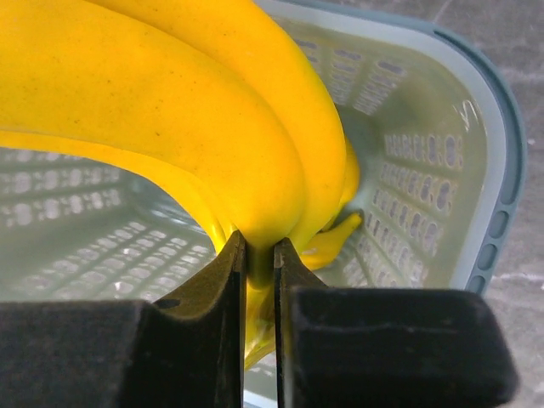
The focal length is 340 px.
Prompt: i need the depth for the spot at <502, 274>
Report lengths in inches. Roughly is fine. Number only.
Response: 12

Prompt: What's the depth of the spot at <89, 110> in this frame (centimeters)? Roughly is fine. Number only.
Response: 11

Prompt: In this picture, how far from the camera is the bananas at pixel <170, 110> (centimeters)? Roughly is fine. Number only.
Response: 11

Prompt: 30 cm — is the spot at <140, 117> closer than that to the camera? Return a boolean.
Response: true

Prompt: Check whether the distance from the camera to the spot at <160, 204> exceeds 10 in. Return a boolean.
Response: true

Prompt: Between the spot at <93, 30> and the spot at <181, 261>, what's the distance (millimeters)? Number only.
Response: 231

